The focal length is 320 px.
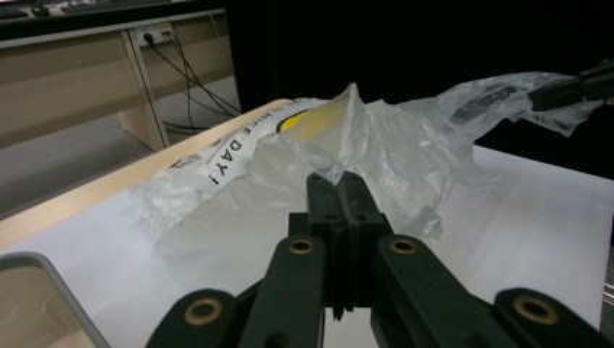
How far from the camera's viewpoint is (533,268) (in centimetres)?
30.5

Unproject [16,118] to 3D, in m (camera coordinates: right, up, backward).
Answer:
(-1.152, 0.224, -1.239)

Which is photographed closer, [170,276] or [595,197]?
[170,276]

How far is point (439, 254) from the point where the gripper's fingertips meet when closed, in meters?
0.256

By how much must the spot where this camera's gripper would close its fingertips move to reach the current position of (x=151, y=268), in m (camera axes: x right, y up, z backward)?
(-0.168, -0.089, -0.205)

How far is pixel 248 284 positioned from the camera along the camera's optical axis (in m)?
0.299

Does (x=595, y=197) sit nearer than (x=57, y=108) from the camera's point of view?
Yes

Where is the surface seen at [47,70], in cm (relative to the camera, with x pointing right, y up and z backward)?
(-104.1, 41.8, -125.0)

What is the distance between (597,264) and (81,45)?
1697 millimetres

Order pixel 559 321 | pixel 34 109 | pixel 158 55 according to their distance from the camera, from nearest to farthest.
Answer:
pixel 559 321
pixel 34 109
pixel 158 55

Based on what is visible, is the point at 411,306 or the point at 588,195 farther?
the point at 588,195

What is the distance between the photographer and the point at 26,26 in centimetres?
82.3

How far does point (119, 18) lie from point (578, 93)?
1.155 meters

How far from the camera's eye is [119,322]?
0.272m

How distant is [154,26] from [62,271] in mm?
1470

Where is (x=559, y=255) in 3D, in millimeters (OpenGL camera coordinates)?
(257, -83, -317)

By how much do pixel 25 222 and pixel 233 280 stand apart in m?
0.320

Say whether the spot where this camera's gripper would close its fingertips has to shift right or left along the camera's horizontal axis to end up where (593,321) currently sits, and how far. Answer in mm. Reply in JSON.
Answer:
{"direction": "right", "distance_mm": 231}

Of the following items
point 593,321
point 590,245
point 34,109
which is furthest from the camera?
point 34,109

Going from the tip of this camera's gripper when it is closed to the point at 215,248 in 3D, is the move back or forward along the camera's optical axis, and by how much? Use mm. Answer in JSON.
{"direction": "forward", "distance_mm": 223}

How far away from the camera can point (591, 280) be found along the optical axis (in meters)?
0.293

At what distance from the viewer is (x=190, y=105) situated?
208.6 centimetres

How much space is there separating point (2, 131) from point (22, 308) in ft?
4.638

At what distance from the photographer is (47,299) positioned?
0.242m

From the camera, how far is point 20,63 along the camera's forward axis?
3.882 ft

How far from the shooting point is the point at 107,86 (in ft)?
4.717

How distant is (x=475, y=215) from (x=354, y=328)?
207 mm
